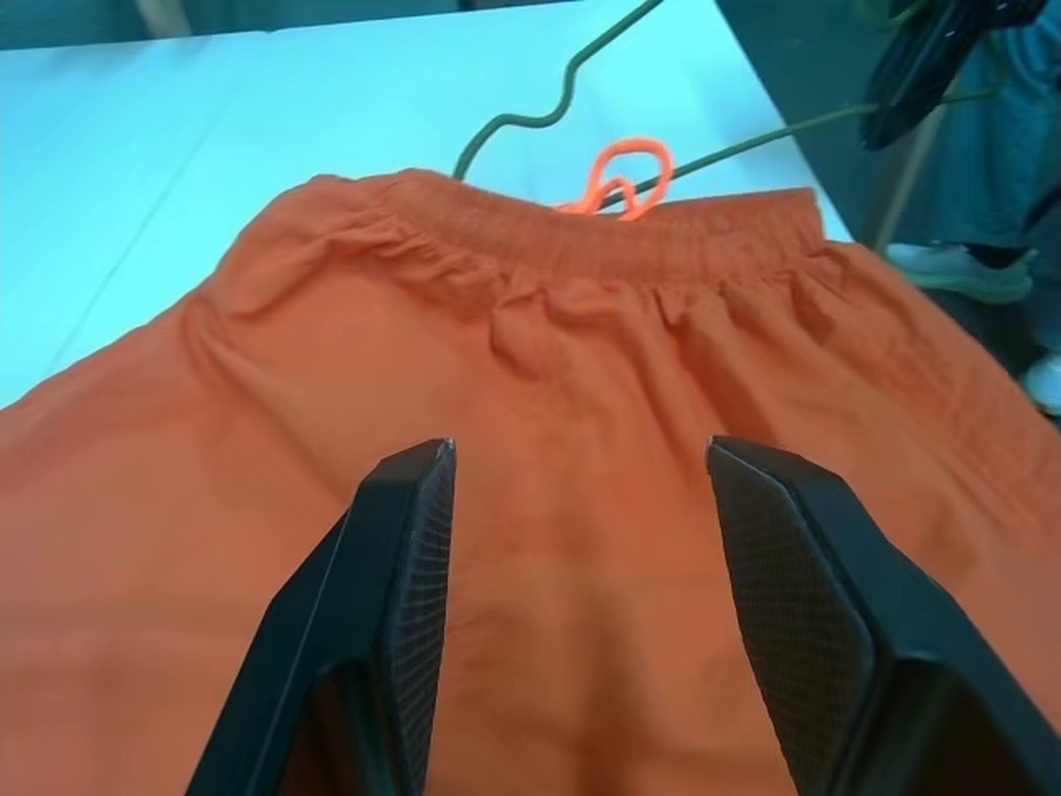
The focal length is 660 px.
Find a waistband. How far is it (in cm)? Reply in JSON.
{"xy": [717, 239], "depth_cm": 28.7}
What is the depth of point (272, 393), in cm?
24.6
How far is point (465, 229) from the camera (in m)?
0.292
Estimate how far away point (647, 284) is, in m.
0.272
